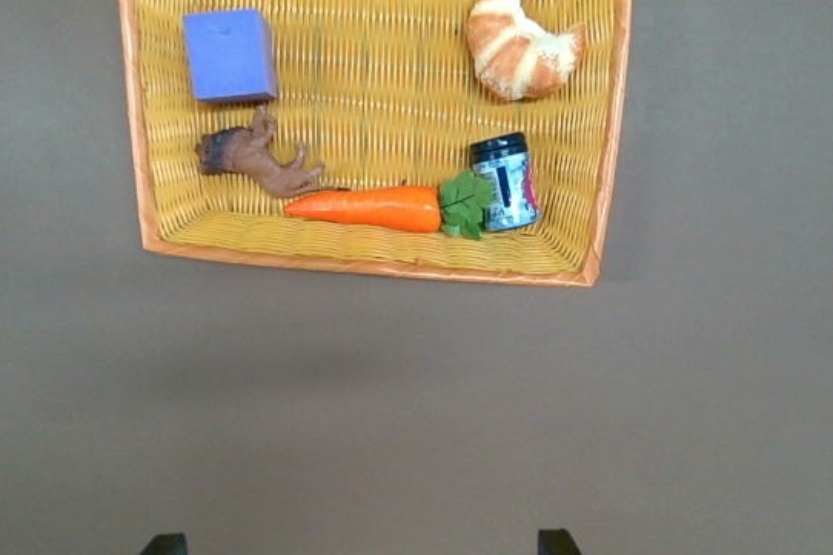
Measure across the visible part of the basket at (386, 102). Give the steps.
Real size ≈ 39.2 cm
Edges: (129, 119), (620, 119)
Size in pixels = 620 − 129 = 491 px
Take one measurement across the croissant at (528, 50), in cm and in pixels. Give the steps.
Real size ≈ 9.4 cm
Edges: (474, 5), (564, 80)
Size in pixels = √((564 − 474)² + (80 − 5)²) = 117 px
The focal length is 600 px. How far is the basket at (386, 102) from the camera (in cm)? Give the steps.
Distance = focal length × real size ÷ size in pixels = 600 × 39.2 ÷ 491 = 47.9 cm
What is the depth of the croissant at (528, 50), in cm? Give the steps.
Distance = focal length × real size ÷ size in pixels = 600 × 9.4 ÷ 117 = 48.2 cm
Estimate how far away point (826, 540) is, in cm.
63.3
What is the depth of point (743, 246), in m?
0.559
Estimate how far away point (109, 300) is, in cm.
58.0
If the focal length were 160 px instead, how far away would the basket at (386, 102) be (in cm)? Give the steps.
Distance = focal length × real size ÷ size in pixels = 160 × 39.2 ÷ 491 = 12.8 cm
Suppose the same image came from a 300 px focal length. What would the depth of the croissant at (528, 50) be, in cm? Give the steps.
Distance = focal length × real size ÷ size in pixels = 300 × 9.4 ÷ 117 = 24.1 cm
